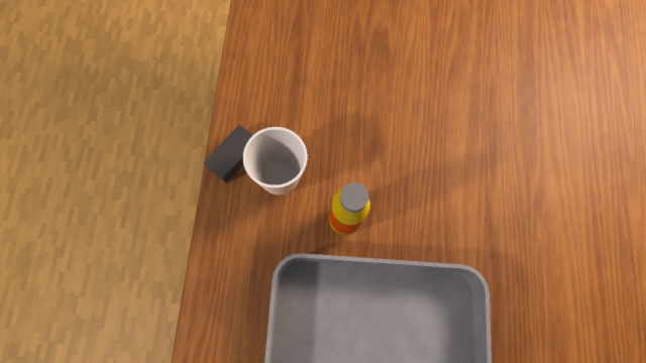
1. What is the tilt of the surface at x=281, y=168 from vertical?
90 degrees
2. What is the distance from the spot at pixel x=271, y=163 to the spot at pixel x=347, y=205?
0.177 meters
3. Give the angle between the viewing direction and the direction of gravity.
16 degrees
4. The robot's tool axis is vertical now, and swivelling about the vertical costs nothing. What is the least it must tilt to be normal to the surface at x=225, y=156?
0 degrees
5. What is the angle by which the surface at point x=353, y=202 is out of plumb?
90 degrees
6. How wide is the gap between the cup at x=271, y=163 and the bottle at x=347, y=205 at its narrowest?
0.047 meters
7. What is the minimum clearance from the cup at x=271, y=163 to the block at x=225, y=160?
0.017 meters
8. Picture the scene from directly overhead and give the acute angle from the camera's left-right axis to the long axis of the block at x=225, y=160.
51 degrees
